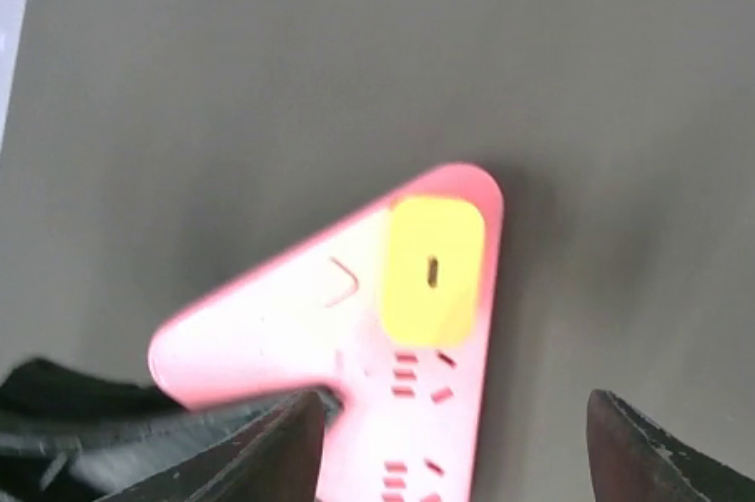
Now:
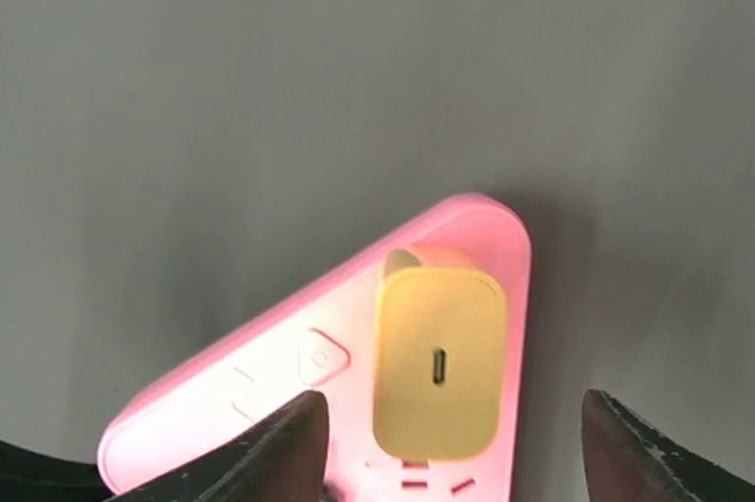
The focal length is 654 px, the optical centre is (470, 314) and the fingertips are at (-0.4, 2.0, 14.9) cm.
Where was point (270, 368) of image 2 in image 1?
[294, 288]
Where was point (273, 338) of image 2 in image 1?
[298, 264]
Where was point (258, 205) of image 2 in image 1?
[273, 173]
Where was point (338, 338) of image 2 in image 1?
[349, 267]
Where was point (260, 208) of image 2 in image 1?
[274, 176]
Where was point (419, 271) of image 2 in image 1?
[423, 200]
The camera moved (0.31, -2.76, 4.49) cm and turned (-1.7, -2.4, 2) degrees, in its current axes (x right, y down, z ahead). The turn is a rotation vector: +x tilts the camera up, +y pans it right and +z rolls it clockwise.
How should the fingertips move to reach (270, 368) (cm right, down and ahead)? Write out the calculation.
Same point in image 1: (294, 288)
Lens distortion: small
Corrected for the turn = (294, 288) rotated by (1.7, 2.4, -2) degrees = (322, 275)
Shift in y = 275 - 368 = -93 px
Pixels from centre = 275 - 314 = -39 px
Depth = (focal length * move down - pixels from centre * move ahead) / shift = (654 * (-2.76) - (-39) * 4.49) / (-93) = (-1805.04 - (-175.11)) / (-93) = -1629.93 / (-93) = 17.5 cm
Right of the camera = (x - centre x) * depth / focal length = (270 - 470) * 17.5 / 654 = -5.4 cm
Down from the camera = (y - centre y) * depth / focal length = (368 - 314) * 17.5 / 654 = 1.4 cm
Offset = (right, down, depth) - fingertips = (-5.4, 1.4, 17.5) - (-0.4, 2.0, 14.9) = (-5.0, -0.6, 2.6) cm
Is that point where the fingertips would close? no
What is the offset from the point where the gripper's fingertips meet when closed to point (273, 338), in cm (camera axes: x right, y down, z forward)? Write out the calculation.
Same point in image 1: (298, 264)
Lens distortion: small
Corrected for the turn = (298, 264) rotated by (1.7, 2.4, -2) degrees = (325, 251)
Shift in y = 251 - 338 = -87 px
Pixels from centre = 251 - 314 = -63 px
Depth = (focal length * move down - pixels from centre * move ahead) / shift = (654 * (-2.76) - (-63) * 4.49) / (-87) = (-1805.04 - (-282.87)) / (-87) = -1522.17 / (-87) = 17.5 cm
Right of the camera = (x - centre x) * depth / focal length = (273 - 470) * 17.5 / 654 = -5.3 cm
Down from the camera = (y - centre y) * depth / focal length = (338 - 314) * 17.5 / 654 = 0.6 cm
Offset = (right, down, depth) - fingertips = (-5.3, 0.6, 17.5) - (-0.4, 2.0, 14.9) = (-4.9, -1.4, 2.6) cm
Is that point where the fingertips would close? no
